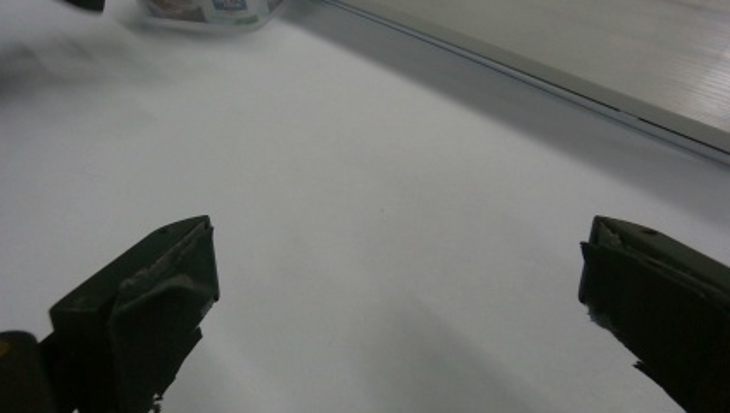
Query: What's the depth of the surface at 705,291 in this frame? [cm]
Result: 6.0 centimetres or so.
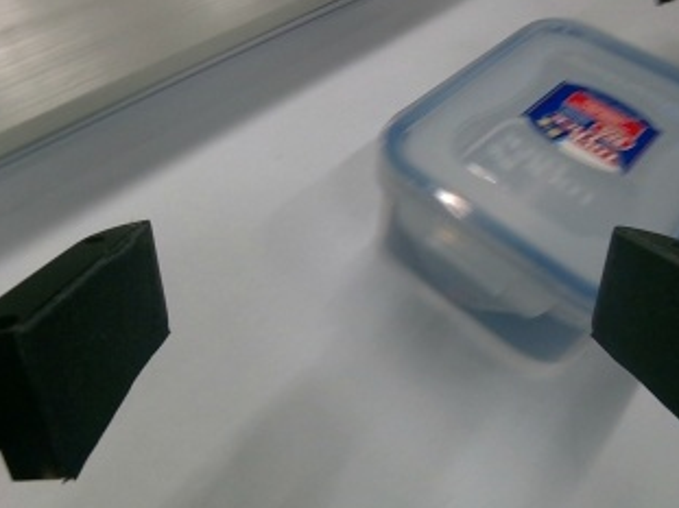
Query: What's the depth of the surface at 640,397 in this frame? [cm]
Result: 15.1 centimetres or so.
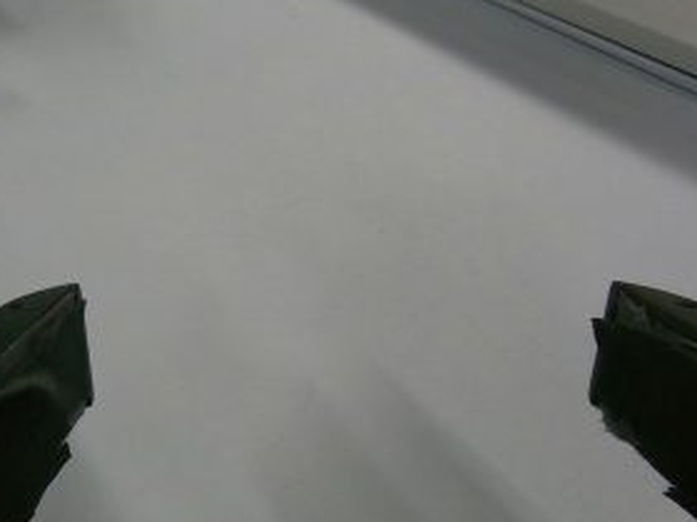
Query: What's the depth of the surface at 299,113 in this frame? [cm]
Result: 21.2 centimetres or so.
